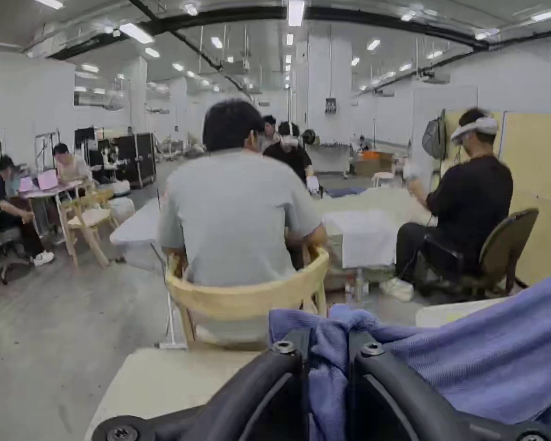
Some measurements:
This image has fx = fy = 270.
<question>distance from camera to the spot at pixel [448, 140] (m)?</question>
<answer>2.37 meters</answer>
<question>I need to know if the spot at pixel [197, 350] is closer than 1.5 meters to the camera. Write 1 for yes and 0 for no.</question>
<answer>1</answer>
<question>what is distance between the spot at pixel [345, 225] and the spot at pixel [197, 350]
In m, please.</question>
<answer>1.22 meters</answer>
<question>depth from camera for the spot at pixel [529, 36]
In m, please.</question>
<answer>2.95 meters</answer>
